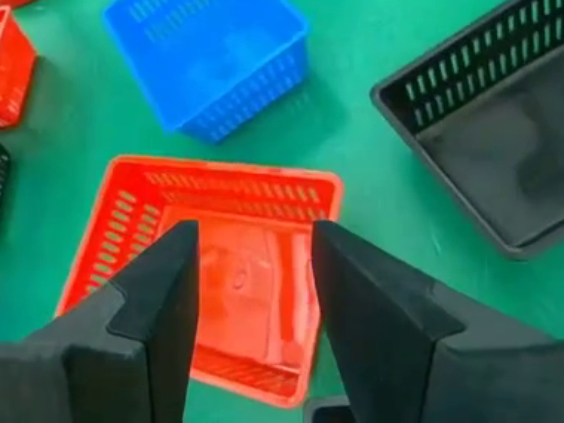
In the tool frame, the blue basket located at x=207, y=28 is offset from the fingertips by 17 mm left, 21 mm up and 328 mm forward.
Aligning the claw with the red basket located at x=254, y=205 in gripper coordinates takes 15 mm right and 73 mm down.
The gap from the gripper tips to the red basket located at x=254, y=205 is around 192 mm.
